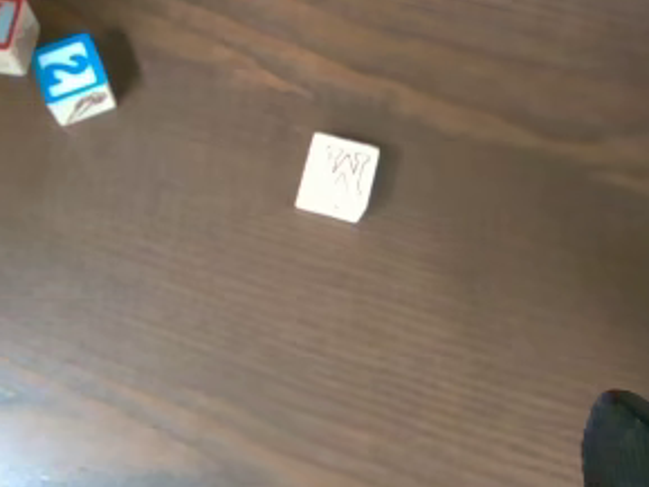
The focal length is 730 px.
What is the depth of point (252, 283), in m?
0.34
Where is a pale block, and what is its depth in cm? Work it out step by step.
Pixel: (337, 185)
Endpoints: (329, 214), (348, 140)
Apparent span = sqrt((348 - 329)^2 + (214 - 140)^2) = 76 px
True span: about 3.4 cm
Distance from the camera = focal length * true span / apparent span = 730 * 3.4 / 76 = 32.7 cm
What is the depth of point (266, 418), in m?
0.33
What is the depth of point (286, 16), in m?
0.38
